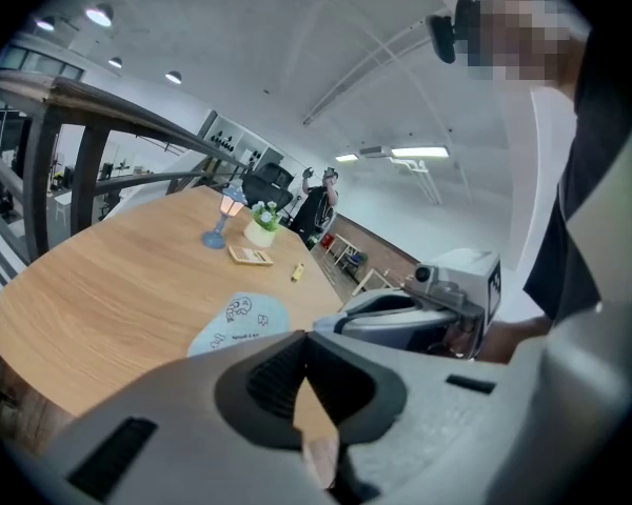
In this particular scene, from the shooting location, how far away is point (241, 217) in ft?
2.58

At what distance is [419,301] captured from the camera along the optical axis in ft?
0.45

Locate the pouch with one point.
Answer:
[240,321]

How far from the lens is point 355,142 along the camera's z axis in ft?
12.90

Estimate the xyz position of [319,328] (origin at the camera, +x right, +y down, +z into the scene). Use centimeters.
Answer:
(0.3, 5.7, 11.1)

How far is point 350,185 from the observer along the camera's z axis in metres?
5.58

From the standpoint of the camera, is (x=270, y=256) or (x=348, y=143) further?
(x=348, y=143)

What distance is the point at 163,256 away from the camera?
25.7cm

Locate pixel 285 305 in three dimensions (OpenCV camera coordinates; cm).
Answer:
(-7.9, 14.2, 40.4)

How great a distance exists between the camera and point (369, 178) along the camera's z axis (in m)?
5.06

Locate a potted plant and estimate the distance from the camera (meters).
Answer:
[259,226], 0.591 meters

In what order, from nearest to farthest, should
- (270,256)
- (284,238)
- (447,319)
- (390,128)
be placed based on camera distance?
(447,319)
(270,256)
(284,238)
(390,128)

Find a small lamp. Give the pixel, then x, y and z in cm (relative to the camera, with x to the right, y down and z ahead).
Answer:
(230, 205), at (-22.6, -12.5, 37.6)

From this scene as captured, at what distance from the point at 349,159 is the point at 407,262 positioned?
10.574 feet

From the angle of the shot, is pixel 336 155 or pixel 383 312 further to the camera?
pixel 336 155

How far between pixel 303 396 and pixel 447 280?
27.8 centimetres

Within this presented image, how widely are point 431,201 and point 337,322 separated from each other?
13.929 feet

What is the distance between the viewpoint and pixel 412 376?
0.04 meters

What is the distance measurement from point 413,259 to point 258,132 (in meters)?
5.62

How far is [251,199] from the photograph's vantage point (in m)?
1.32
